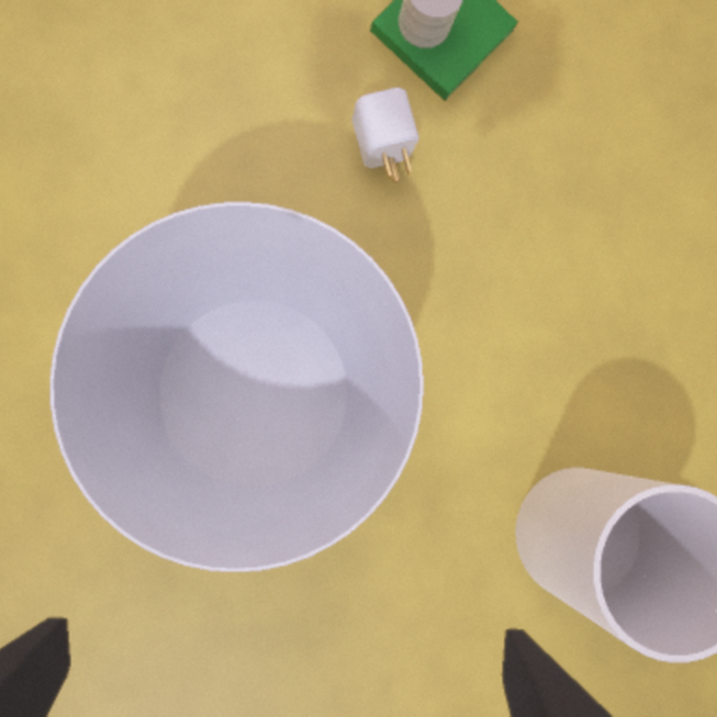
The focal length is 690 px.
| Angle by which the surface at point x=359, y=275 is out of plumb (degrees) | 4 |
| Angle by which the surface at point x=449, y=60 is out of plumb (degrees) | 90 |
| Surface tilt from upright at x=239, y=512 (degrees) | 13 |
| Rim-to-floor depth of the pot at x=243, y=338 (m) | 0.130 |
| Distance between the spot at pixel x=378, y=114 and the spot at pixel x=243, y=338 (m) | 0.157 |
